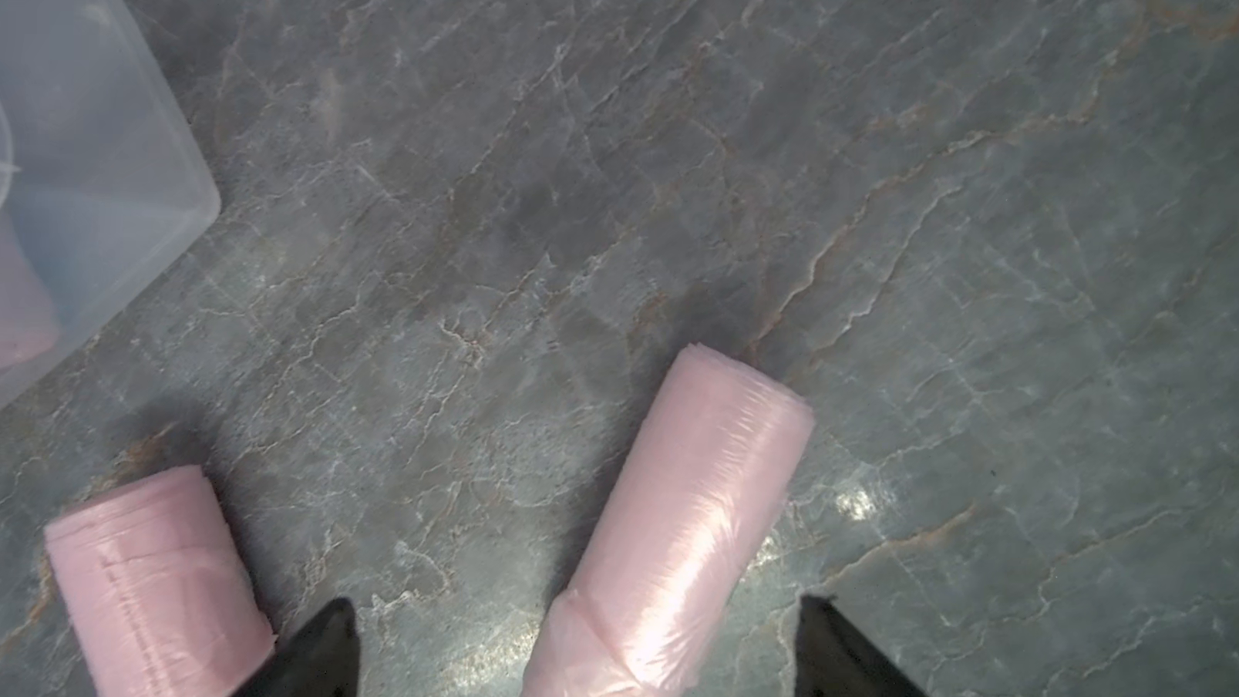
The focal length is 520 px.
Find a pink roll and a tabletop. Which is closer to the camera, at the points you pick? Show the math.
Pink roll: pixel (667, 551), depth ≈ 15.8 cm
Tabletop: pixel (867, 126), depth ≈ 18.2 cm
Depths: 15.8 < 18.2
Closer: pink roll
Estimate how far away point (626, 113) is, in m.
0.191
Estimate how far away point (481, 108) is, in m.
0.197
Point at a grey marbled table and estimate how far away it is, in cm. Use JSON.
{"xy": [789, 126], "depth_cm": 18.5}
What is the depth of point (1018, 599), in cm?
18.6
